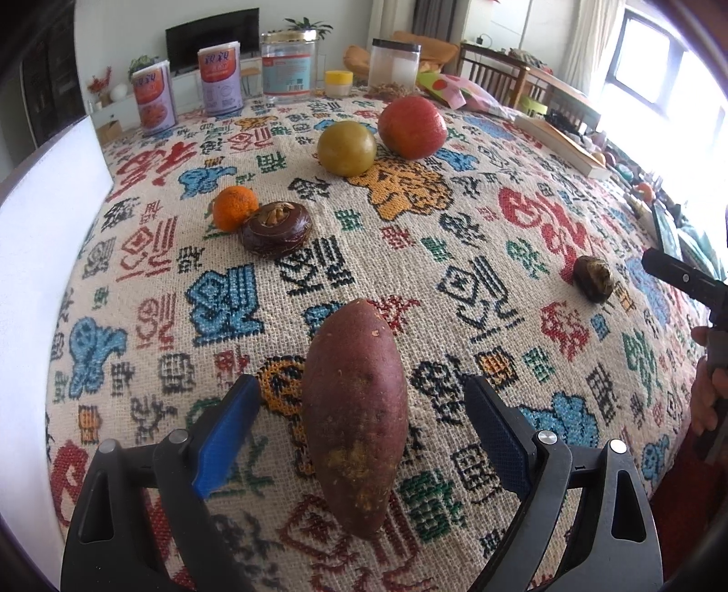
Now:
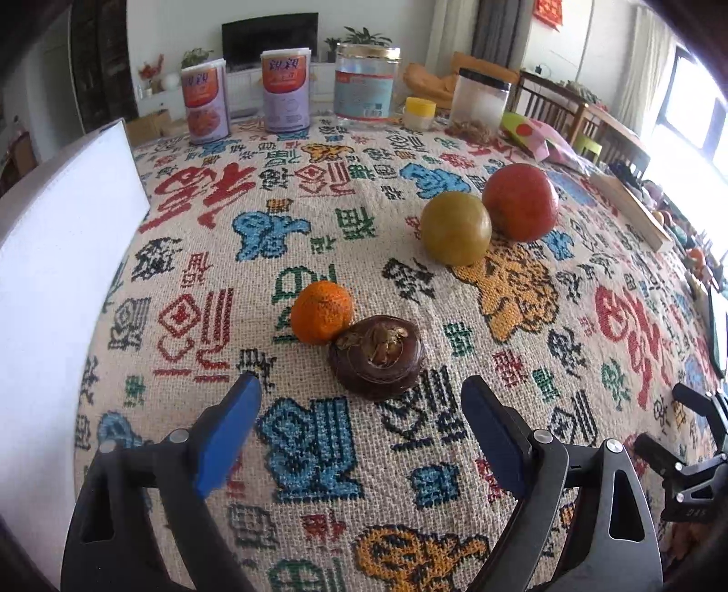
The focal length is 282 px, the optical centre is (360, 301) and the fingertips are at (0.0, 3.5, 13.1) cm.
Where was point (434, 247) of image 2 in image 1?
[329, 165]
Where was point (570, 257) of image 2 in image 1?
[472, 169]
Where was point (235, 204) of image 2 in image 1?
[180, 167]
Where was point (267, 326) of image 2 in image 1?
[200, 231]
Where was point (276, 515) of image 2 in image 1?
[195, 357]
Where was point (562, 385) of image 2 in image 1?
[457, 251]
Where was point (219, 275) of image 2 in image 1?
[168, 211]
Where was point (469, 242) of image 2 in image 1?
[351, 153]
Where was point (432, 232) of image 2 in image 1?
[325, 153]
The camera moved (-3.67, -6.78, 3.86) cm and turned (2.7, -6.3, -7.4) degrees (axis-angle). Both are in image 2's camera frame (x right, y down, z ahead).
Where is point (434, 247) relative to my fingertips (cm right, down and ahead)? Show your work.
Same point in image 1: (329, 165)
Lens distortion: too large to triangulate
Depth by eye ~ 17.3 cm
Right of the camera ~ 4.7 cm
Down from the camera ~ -3.4 cm
Offset = (right, down, depth) - fingertips = (4.7, -3.4, 17.3) - (0.0, 3.5, 13.1) = (4.7, -6.9, 4.2) cm
Between the fingers? no
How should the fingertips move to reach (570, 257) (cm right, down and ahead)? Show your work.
Same point in image 1: (472, 169)
Lens distortion: too large to triangulate
Depth by eye ~ 21.3 cm
Right of the camera ~ 20.2 cm
Down from the camera ~ -4.3 cm
Offset = (right, down, depth) - fingertips = (20.2, -4.3, 21.3) - (0.0, 3.5, 13.1) = (20.2, -7.8, 8.2) cm
Between the fingers? no
